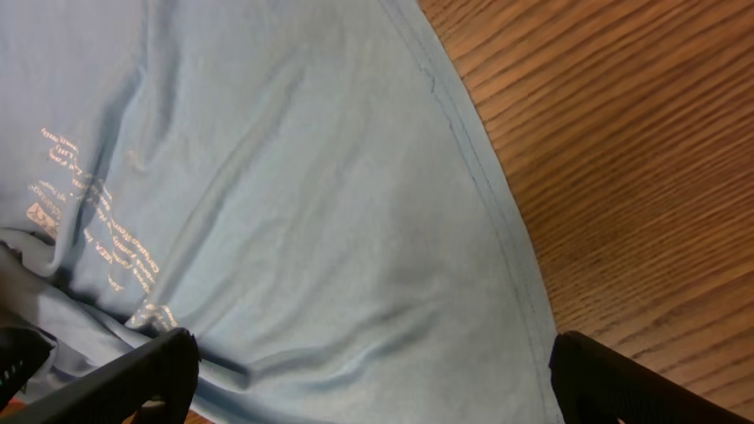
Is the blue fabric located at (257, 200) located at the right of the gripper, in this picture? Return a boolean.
false
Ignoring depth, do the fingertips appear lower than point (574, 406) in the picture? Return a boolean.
False.
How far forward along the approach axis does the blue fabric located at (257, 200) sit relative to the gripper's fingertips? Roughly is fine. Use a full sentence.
Projected onto the approach axis, the distance from the fingertips to the blue fabric located at (257, 200) comes to 15 cm.
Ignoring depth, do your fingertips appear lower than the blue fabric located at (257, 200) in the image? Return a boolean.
True.
